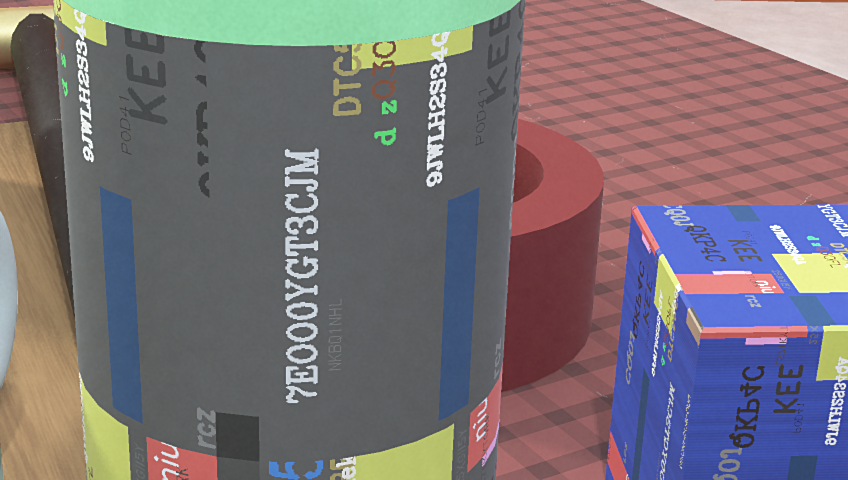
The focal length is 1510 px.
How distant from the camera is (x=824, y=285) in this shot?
316mm

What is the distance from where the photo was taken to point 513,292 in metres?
0.412

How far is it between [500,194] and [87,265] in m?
0.068

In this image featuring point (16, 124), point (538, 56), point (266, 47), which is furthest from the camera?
point (538, 56)

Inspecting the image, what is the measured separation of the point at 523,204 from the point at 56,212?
156mm

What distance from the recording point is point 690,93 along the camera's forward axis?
672 millimetres

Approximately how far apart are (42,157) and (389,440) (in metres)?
0.315

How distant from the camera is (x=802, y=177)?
583 millimetres

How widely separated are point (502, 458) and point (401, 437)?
154 mm

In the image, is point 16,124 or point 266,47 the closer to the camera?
point 266,47

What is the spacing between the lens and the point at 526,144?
469mm

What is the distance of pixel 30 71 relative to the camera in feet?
1.964

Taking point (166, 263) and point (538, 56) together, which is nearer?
point (166, 263)

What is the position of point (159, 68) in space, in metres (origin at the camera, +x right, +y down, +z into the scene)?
(-0.038, -0.025, 0.216)

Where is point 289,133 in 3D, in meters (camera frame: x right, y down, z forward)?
(-0.019, -0.015, 0.216)

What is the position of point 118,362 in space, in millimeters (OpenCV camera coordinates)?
(-49, 20, 243)

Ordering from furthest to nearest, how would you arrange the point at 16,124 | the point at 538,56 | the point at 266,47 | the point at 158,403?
the point at 538,56, the point at 16,124, the point at 158,403, the point at 266,47

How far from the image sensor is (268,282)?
0.226 m

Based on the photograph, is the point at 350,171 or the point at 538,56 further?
the point at 538,56

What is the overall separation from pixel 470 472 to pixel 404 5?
88 mm

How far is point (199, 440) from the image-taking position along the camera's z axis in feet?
0.785

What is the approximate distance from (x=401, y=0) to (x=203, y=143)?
3.5 centimetres

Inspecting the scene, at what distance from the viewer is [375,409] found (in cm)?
23.9
